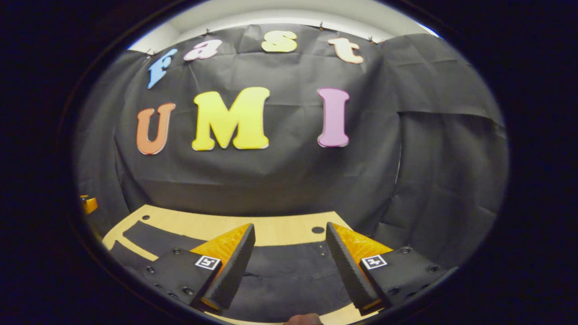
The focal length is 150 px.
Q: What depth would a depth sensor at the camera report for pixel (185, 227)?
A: Pixel (185, 227) sits about 459mm away.
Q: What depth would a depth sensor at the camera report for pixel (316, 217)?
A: Pixel (316, 217) sits about 661mm away.
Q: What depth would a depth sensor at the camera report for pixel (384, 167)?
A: Pixel (384, 167) sits about 691mm away.
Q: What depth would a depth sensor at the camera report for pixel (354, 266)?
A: Pixel (354, 266) sits about 59mm away.
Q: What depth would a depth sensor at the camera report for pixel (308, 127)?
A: Pixel (308, 127) sits about 603mm away.
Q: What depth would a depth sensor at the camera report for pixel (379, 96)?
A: Pixel (379, 96) sits about 634mm away.
